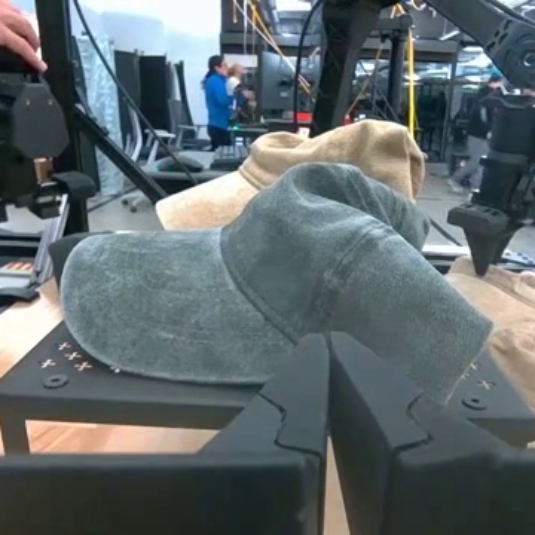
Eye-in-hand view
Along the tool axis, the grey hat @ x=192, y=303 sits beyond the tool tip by 98 millimetres.
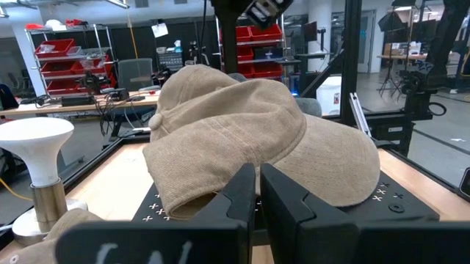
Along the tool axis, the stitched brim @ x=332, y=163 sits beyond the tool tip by 64 millimetres.
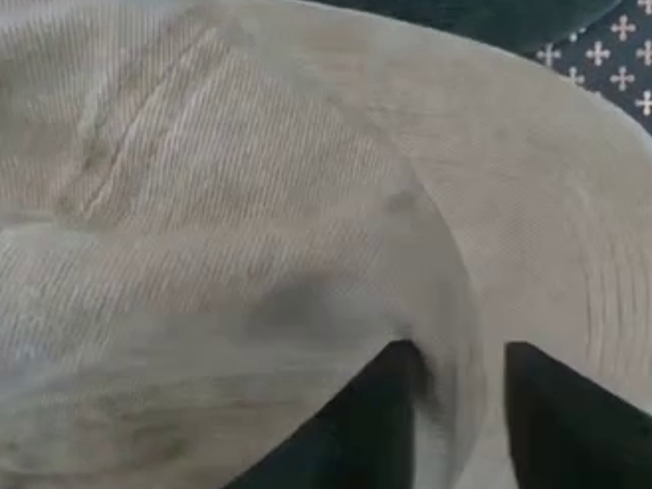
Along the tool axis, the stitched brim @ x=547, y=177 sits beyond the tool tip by 22 millimetres.
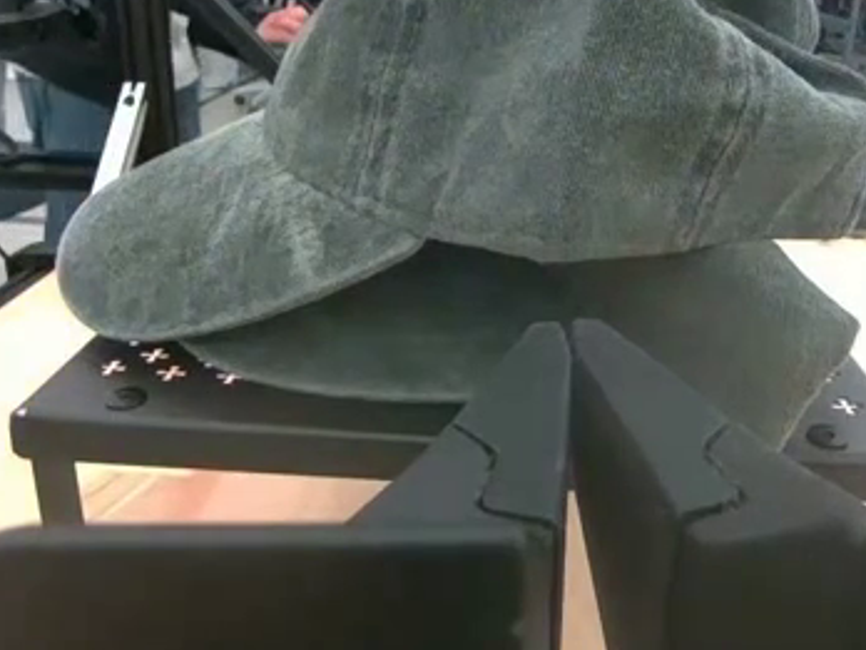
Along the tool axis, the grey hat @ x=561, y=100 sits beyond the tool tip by 57 millimetres.
